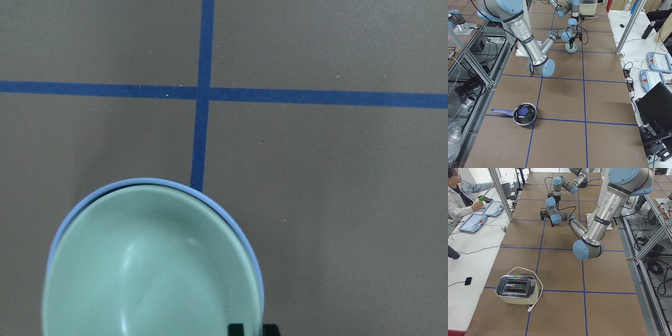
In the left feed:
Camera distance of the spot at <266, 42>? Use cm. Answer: approx. 24.4 centimetres
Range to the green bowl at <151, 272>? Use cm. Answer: approx. 21.3 centimetres
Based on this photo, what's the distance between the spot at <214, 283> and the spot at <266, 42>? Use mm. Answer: approx. 177 millimetres
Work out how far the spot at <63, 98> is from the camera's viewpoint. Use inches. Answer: approx. 10.6 inches
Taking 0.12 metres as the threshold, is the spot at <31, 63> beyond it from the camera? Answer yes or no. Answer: yes
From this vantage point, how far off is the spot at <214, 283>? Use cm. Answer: approx. 20.8 centimetres
